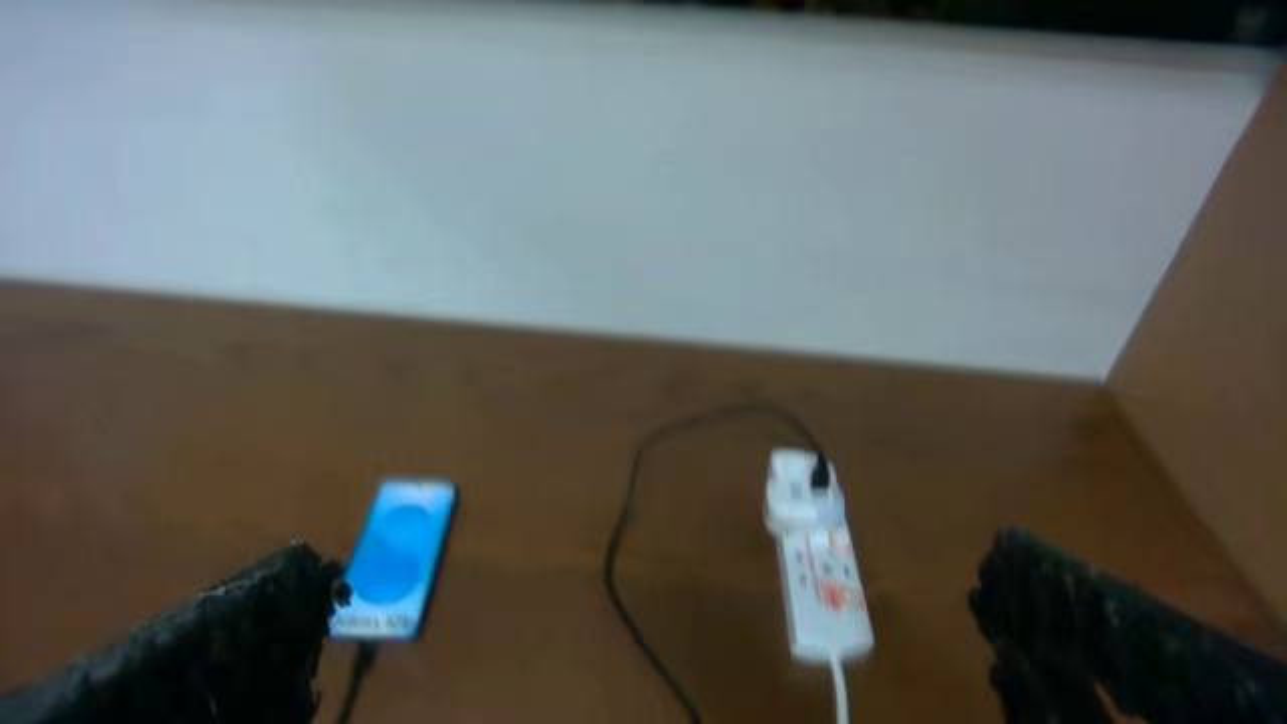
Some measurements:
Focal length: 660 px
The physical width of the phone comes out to 0.075 m.
